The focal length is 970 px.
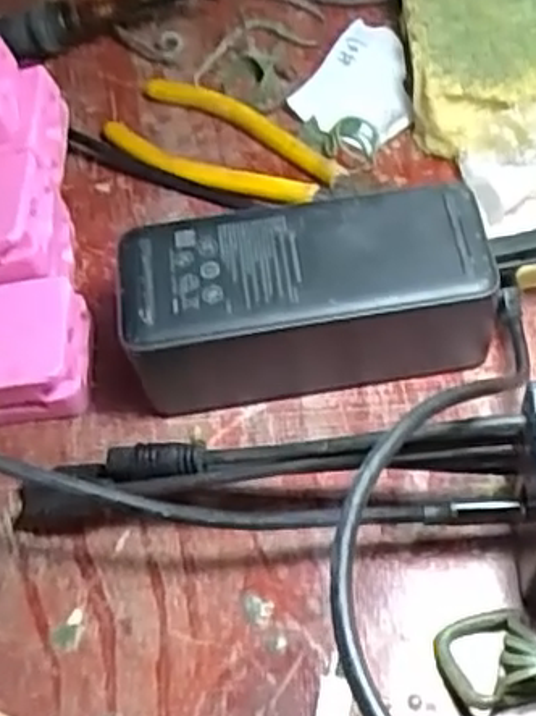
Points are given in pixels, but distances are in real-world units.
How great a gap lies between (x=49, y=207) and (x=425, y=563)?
19.8 centimetres

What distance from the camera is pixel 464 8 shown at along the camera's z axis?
1.334 ft

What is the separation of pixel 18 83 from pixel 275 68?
4.88 inches

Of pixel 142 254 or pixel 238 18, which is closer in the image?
pixel 142 254

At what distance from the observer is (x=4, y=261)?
0.36 metres

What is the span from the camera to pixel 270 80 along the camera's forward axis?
1.477 ft

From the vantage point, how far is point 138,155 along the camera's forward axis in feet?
1.41

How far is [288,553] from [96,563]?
0.215 ft

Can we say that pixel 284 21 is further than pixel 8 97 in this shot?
Yes

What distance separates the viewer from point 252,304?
330 millimetres

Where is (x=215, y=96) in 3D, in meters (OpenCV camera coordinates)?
(-0.023, -0.120, 0.444)

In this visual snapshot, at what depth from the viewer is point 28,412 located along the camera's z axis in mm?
367

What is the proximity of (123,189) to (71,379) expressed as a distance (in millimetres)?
108

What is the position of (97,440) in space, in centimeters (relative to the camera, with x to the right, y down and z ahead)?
(-6.2, 3.0, 36.9)

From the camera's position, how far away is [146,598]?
332 mm

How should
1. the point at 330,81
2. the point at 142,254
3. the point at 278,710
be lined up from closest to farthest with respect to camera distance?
1. the point at 278,710
2. the point at 142,254
3. the point at 330,81

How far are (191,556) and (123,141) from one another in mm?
194

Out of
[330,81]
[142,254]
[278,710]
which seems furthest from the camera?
[330,81]

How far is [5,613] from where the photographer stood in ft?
1.09

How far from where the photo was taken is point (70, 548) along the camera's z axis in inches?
13.56

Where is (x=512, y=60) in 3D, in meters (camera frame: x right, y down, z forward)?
(0.102, -0.124, 0.390)

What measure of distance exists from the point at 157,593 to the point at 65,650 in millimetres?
33

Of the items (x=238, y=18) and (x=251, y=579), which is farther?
(x=238, y=18)
